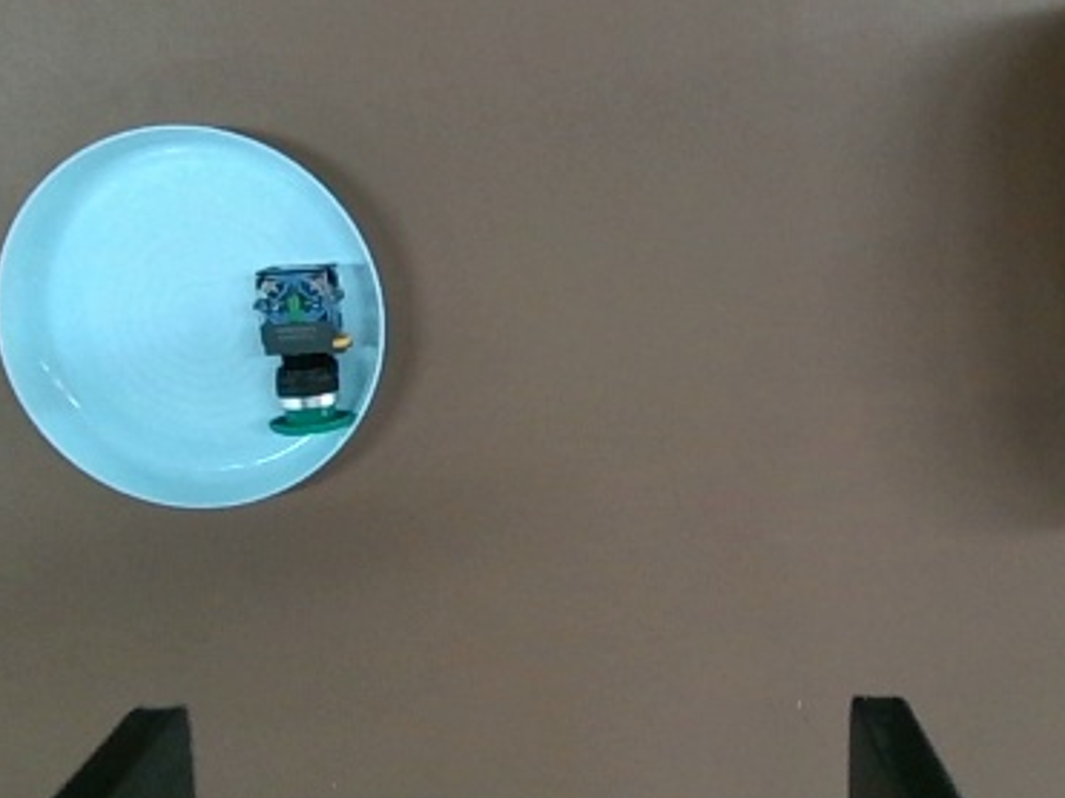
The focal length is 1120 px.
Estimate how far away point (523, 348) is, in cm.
54.1
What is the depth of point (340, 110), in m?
0.521
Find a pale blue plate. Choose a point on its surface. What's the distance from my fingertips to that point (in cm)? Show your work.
Where the fingertips would meet: at (528, 719), depth: about 16.4 cm
Pale blue plate: at (101, 345), depth: about 54.1 cm
Ahead = object depth - fingertip depth = 54.1 - 16.4 = 37.7 cm
Right of the fingertips: about -23.2 cm
Down from the fingertips: about -4.0 cm
Distance = sqrt(ahead^2 + right^2 + down^2) = sqrt(37.7^2 + (-23.2)^2 + (-4.0)^2) = 44.4 cm
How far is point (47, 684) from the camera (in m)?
0.574
